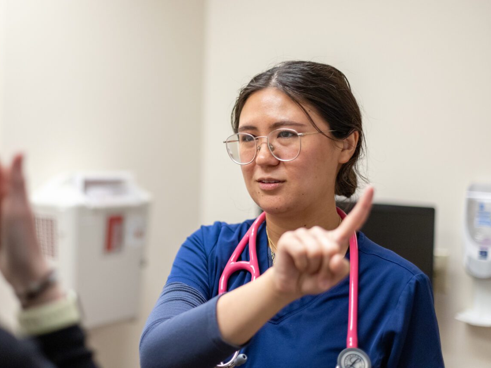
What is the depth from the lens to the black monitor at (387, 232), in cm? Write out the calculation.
Opposite edges: (339, 208), (434, 208)
True size across the view ≈ 30.9 cm
Size in pixels = 434 - 339 = 95 px
Focal length ≈ 530 px
Depth = focal length × true size / size in pixels = 530 × 30.9 / 95 = 172.4 cm
